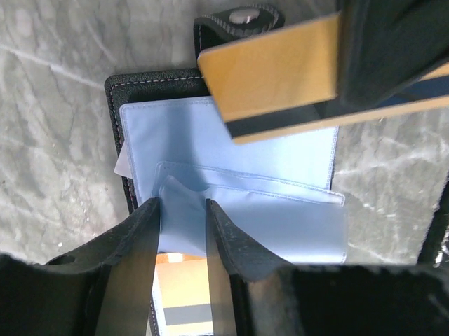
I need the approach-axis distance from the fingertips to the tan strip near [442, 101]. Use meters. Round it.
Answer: 0.01 m
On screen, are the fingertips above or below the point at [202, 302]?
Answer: above
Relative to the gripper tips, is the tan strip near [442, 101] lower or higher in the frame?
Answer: higher
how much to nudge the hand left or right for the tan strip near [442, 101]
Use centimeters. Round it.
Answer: right: 10 cm
